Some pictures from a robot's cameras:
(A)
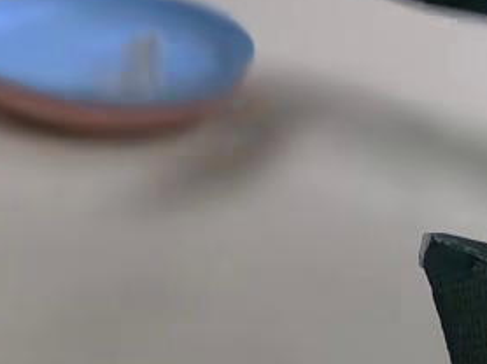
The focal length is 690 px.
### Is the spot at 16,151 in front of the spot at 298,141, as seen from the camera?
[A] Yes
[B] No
A

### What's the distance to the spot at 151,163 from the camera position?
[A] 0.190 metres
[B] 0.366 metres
B

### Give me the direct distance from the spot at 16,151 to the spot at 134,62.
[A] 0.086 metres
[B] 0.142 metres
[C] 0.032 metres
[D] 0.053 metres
B

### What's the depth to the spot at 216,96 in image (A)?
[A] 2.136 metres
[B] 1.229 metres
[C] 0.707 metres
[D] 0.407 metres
D

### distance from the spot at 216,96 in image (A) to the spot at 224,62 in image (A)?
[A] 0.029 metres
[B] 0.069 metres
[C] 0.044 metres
B

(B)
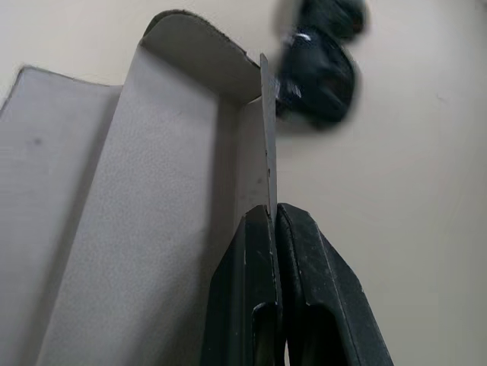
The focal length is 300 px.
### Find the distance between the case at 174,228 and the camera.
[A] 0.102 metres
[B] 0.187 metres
A

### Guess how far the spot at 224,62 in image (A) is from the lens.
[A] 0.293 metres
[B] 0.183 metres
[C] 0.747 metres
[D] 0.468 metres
D

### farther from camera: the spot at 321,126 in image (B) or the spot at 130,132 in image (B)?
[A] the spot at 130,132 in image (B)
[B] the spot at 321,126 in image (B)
B

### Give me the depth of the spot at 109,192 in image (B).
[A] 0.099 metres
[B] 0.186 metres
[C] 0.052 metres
A

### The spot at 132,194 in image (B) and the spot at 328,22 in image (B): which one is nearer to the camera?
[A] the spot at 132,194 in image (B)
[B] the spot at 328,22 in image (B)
A

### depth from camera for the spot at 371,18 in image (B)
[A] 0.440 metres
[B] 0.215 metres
B

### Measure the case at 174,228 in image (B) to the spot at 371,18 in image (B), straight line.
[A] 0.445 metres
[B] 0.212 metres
B

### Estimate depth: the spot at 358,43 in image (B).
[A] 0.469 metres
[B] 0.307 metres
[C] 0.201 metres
C

